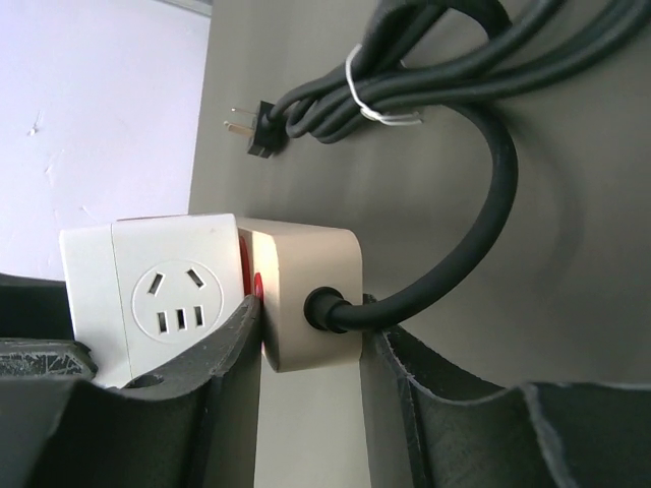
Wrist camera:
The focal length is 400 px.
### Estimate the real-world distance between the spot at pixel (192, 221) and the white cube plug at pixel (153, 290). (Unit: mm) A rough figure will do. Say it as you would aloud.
Twenty-eight millimetres.

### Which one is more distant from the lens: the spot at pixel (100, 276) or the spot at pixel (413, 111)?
The spot at pixel (413, 111).

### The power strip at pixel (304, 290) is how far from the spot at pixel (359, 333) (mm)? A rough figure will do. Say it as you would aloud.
Twenty-four millimetres.

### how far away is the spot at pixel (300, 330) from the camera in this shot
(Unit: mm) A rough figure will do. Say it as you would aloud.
One hundred twenty-two millimetres.

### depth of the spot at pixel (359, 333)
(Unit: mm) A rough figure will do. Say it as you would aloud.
One hundred twenty-eight millimetres.

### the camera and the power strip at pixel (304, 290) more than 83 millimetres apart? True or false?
True.

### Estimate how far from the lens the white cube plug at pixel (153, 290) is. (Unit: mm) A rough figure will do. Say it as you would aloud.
One hundred thirty-nine millimetres.

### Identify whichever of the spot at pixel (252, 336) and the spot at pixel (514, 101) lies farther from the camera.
The spot at pixel (514, 101).

